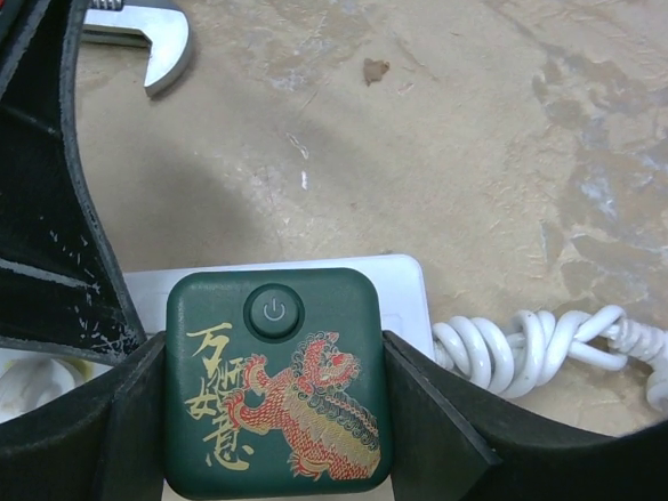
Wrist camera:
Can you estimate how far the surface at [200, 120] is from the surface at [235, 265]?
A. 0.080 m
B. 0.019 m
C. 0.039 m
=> A
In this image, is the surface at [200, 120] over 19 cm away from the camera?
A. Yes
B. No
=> A
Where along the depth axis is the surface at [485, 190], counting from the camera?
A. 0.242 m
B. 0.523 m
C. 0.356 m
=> A
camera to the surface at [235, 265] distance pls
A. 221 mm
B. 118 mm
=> A
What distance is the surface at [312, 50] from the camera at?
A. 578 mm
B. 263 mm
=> B
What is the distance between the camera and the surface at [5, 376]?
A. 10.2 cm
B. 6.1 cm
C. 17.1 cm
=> C
